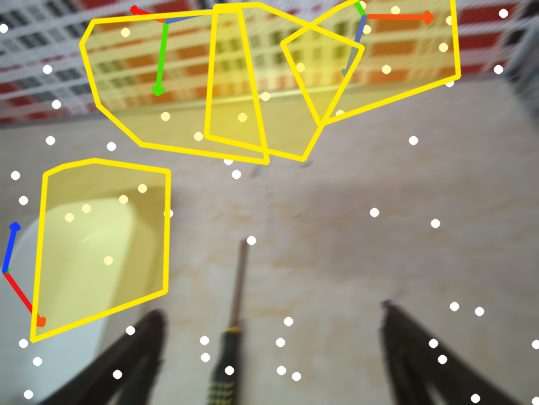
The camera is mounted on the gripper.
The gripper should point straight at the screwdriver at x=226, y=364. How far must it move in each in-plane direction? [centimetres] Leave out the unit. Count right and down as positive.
-4.2, 14.5
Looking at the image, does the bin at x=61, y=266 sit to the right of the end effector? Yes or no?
no
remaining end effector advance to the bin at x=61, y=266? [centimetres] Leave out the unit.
17.3
